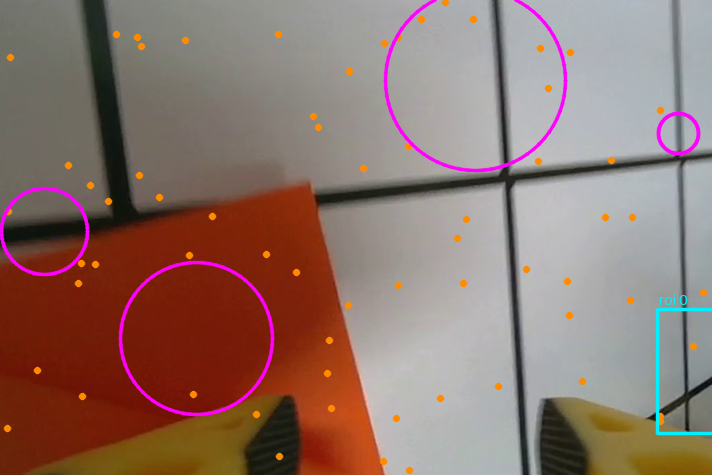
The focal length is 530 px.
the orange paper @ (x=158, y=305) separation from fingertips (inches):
2.1
